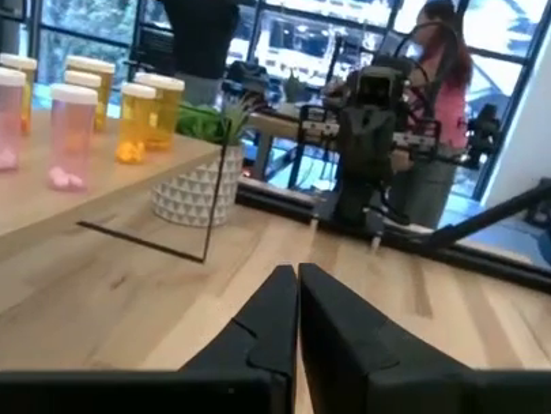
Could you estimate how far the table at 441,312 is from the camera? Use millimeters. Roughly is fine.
about 572 millimetres

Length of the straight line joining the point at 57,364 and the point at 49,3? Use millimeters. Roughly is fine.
about 4648 millimetres

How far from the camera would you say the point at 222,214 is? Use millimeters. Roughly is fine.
about 662 millimetres

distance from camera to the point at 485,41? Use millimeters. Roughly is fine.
about 3850 millimetres

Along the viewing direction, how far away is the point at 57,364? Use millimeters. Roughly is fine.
about 326 millimetres

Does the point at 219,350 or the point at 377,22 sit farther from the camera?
the point at 377,22

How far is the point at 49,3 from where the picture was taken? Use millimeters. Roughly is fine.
about 4016 millimetres

